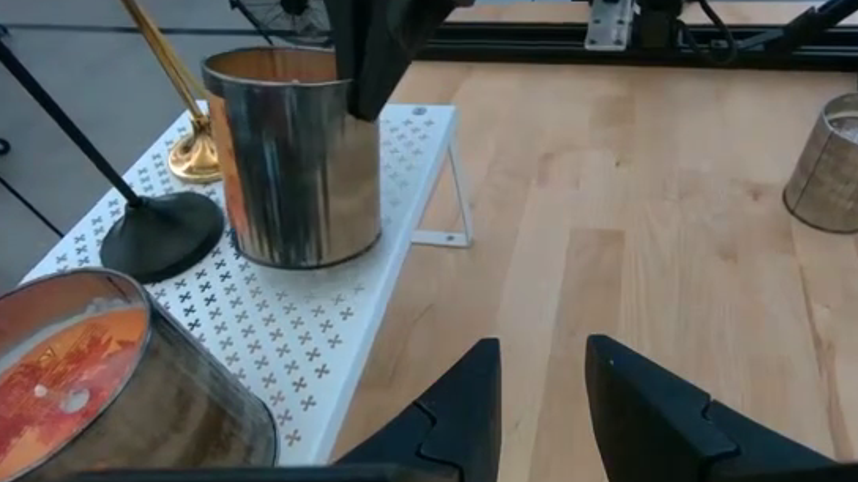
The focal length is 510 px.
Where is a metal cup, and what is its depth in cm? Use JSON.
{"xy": [295, 148], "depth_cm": 21.4}
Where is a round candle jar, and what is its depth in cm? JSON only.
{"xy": [111, 396], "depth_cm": 13.4}
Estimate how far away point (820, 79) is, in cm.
58.2
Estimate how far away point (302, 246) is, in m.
0.239
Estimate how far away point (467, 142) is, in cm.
56.8
